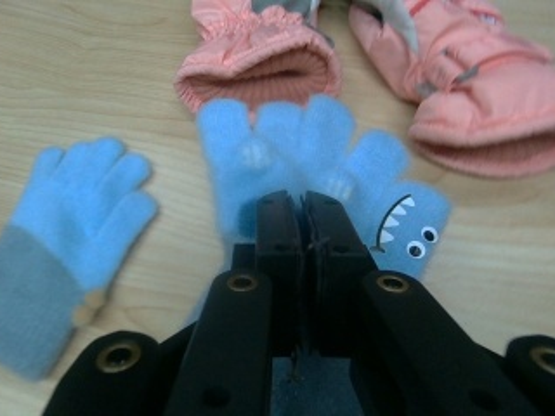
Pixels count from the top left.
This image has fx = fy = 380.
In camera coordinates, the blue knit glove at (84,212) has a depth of 0.205 metres.
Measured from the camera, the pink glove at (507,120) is 0.181 metres away.
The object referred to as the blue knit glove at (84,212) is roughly 0.132 metres long.
